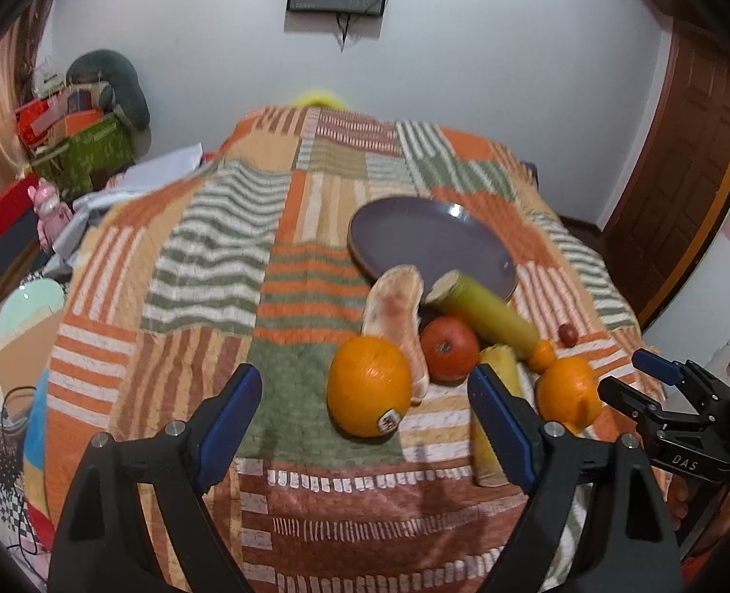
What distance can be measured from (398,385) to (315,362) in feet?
0.260

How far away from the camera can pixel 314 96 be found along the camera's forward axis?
1099 mm

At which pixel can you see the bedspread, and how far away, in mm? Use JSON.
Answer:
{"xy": [210, 265], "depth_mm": 256}

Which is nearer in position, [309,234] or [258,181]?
[309,234]

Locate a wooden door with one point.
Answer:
(692, 169)

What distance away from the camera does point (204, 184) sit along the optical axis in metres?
0.320

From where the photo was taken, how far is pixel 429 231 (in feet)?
1.150

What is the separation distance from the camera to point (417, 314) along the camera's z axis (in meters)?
0.248

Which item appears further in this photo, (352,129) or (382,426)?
(352,129)

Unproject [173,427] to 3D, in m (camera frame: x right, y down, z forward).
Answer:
(-0.055, 0.038, 0.067)

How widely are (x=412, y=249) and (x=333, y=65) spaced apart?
1.178m

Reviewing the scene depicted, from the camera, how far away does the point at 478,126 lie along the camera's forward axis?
1.250 metres

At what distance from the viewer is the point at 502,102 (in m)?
1.141

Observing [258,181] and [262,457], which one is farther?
[258,181]

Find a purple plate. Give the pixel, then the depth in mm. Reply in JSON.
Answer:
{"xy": [432, 242], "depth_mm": 339}

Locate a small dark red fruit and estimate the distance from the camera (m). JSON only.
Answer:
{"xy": [567, 333], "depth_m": 0.270}

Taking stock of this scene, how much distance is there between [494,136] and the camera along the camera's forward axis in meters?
1.291

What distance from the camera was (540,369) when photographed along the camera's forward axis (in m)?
0.228

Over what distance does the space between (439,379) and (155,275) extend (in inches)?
10.57

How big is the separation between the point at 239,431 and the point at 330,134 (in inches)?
21.38

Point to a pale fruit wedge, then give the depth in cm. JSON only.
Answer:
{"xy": [395, 317], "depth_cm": 22.4}

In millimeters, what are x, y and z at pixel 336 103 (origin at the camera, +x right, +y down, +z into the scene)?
(-130, -865, 1129)

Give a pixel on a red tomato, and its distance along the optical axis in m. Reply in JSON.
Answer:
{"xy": [449, 346], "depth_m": 0.202}
